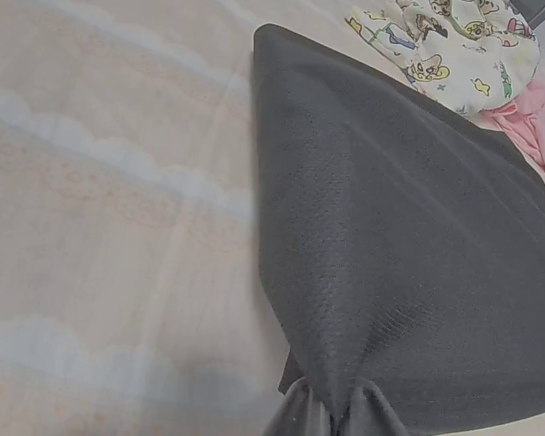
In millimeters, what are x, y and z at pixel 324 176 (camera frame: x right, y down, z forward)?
(19, -15, 128)

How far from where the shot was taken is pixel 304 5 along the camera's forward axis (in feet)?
0.93

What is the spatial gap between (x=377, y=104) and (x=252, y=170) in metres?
0.08

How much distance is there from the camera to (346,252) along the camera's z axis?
11.3cm

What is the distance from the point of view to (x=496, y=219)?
0.597 feet

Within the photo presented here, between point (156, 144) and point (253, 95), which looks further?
point (253, 95)

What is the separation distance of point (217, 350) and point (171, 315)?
0.063ft

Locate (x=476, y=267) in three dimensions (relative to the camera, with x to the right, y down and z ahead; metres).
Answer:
(0.102, 0.026, 0.153)

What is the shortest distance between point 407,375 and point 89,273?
0.11 meters

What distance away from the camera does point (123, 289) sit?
11.1cm

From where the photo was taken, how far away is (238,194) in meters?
0.15

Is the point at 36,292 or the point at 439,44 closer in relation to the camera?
the point at 36,292

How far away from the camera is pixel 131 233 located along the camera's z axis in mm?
121

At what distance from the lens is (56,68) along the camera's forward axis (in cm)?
13.8

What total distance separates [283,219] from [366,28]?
27.0cm

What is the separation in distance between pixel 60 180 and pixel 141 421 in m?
0.09

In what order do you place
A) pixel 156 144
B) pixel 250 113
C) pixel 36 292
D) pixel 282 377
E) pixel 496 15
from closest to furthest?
pixel 36 292 < pixel 282 377 < pixel 156 144 < pixel 250 113 < pixel 496 15

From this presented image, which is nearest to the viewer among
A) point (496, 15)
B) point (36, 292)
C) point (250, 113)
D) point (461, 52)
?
point (36, 292)

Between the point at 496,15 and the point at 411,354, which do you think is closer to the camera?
the point at 411,354

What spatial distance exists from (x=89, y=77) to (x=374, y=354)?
16.5cm

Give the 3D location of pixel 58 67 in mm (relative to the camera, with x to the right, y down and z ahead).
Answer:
(-99, -66, 138)

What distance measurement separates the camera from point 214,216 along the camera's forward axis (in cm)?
14.1

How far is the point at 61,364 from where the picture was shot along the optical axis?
91 mm
